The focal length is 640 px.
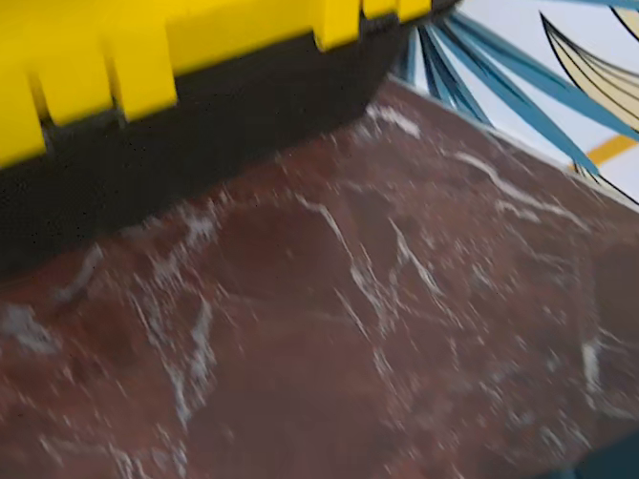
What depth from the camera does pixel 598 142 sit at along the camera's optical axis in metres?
0.537

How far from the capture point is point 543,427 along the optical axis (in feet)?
1.274

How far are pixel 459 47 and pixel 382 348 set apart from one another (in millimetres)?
252

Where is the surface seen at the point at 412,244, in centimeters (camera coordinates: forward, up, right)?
(43.0, -0.5, 6.3)

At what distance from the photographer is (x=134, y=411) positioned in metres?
0.312

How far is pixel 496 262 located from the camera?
0.447 metres

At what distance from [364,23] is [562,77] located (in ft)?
0.854

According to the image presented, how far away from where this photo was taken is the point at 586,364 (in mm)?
427

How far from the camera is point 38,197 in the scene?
0.280 m

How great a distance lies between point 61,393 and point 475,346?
0.800ft

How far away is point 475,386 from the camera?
388 millimetres

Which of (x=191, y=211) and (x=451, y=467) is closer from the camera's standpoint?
(x=451, y=467)

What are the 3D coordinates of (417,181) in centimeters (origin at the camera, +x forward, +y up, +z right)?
(46.3, 3.7, 7.1)

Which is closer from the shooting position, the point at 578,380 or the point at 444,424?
the point at 444,424

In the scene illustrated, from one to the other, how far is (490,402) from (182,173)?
22.2 centimetres

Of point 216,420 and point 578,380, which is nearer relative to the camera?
point 216,420

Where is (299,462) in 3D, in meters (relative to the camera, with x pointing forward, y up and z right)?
(0.327, -0.110, -0.010)

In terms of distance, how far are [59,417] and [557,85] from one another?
0.424 meters

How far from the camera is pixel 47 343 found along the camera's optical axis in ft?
1.034

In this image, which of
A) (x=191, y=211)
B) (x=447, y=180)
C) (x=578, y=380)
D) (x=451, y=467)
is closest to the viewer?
(x=451, y=467)

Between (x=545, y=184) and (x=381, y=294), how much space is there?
7.63 inches

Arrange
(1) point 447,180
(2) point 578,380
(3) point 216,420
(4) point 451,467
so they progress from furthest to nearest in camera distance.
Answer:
(1) point 447,180 > (2) point 578,380 > (4) point 451,467 > (3) point 216,420

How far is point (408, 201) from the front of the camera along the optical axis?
44.9 cm
